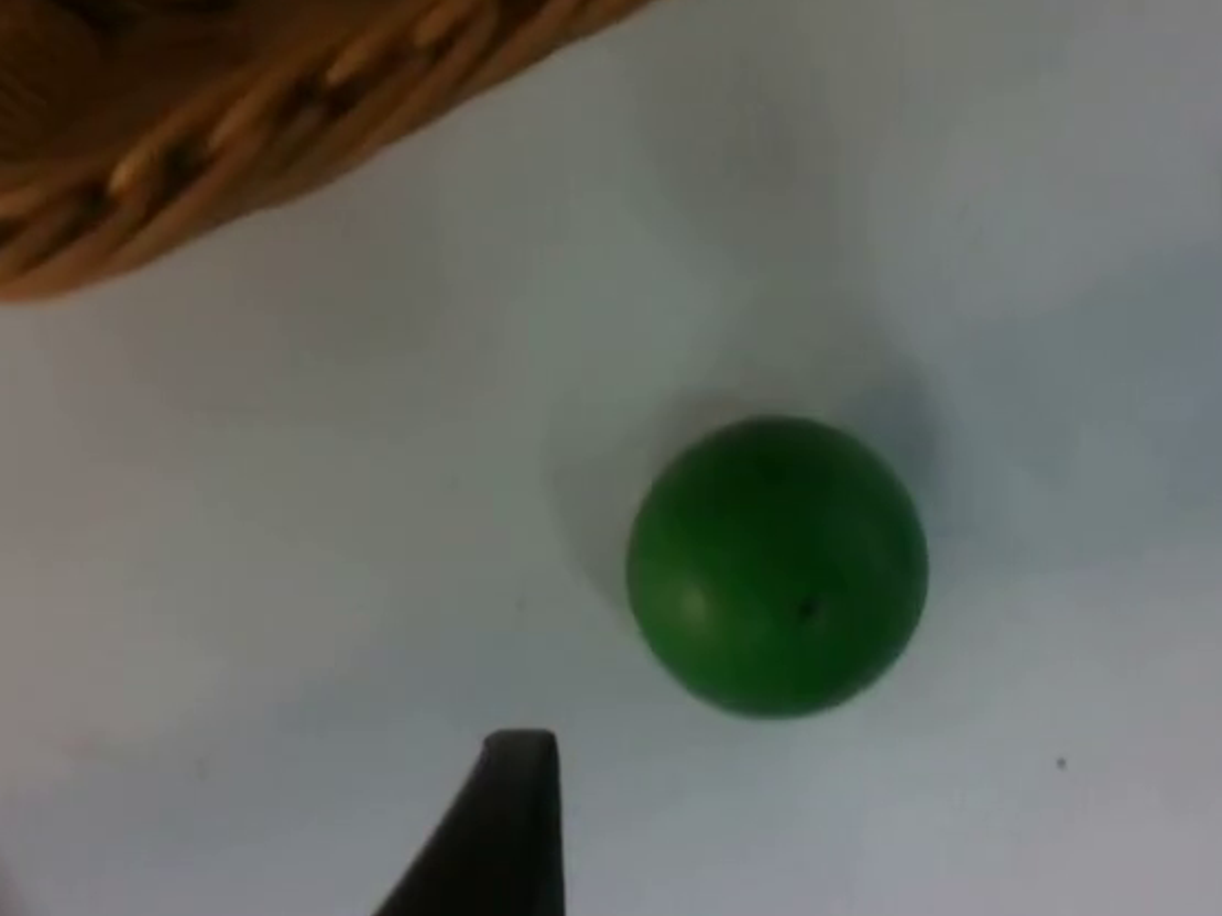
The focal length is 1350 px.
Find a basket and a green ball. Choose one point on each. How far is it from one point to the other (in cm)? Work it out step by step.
Basket: pixel (119, 73), depth ≈ 18.6 cm
Green ball: pixel (780, 553), depth ≈ 18.2 cm
Gap in the image plane ≈ 11.1 cm
Depth gap = 18.6 - 18.2 = 0.4 cm
Straight-line distance = √(gap in the image plane² + depth gap²) = √(11.1² + 0.4²) = 11.1 cm
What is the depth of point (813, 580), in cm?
18.2
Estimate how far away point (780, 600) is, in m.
0.182
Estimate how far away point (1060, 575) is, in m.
0.226
